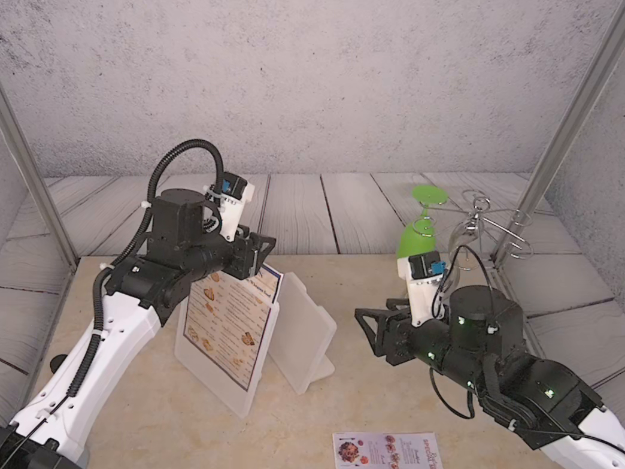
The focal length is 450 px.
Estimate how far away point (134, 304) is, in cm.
51.5
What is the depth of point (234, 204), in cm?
65.3
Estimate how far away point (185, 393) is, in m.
0.98
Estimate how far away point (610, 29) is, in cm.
83.1
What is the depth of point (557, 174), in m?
1.03
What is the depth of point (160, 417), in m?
0.95
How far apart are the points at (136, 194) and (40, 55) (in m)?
0.35
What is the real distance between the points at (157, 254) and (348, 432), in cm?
56.9
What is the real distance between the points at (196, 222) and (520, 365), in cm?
41.4
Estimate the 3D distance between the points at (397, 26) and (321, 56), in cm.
14.6
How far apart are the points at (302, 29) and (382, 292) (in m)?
0.64
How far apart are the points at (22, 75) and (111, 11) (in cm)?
23.3
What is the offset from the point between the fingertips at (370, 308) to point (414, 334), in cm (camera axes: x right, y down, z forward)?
3.2, 2.9, -10.0
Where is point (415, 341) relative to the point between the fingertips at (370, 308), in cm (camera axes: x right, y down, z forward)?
3.2, 3.7, -10.0
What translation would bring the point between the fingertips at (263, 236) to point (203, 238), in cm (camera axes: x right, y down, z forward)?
-8.5, 1.5, -10.8
